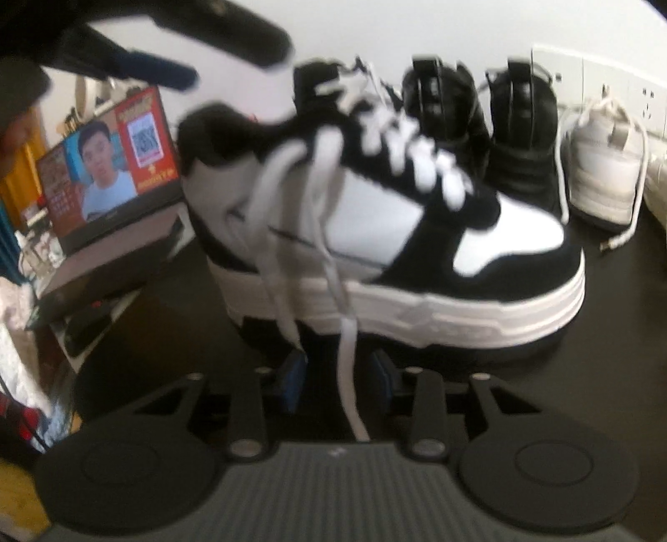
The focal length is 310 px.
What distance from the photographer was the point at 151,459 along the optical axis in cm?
4.5

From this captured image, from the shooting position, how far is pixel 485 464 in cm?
4.6

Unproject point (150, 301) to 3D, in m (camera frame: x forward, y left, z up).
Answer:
(0.277, 0.190, -0.018)

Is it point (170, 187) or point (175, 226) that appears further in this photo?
point (170, 187)

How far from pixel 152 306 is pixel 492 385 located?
0.297 m

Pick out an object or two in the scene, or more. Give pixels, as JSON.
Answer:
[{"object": "black-and-white sneaker", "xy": [375, 217]}]

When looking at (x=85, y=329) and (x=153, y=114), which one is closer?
(x=85, y=329)

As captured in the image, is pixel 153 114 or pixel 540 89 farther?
pixel 153 114

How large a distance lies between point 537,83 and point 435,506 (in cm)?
30.5

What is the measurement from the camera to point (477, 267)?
0.434ft

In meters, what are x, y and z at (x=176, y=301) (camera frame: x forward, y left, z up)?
(0.266, 0.151, -0.017)

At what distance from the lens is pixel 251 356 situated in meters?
0.207

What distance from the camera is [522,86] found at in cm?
19.0

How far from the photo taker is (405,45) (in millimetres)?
405

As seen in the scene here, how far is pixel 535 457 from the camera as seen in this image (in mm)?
44

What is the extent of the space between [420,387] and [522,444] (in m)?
0.035

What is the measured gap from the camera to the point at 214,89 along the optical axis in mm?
557

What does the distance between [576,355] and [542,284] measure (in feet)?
0.240
